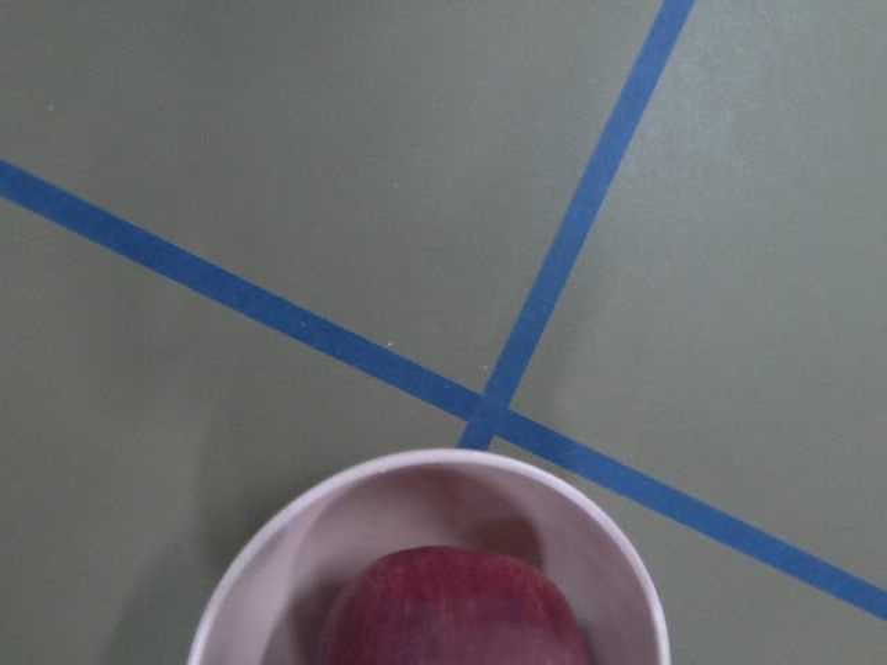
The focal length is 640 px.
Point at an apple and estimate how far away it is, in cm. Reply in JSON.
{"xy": [452, 611], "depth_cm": 15.8}
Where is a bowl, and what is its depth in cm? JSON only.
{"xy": [269, 561], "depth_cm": 18.5}
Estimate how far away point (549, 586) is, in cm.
17.9
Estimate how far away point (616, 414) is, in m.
0.22
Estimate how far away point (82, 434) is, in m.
0.20
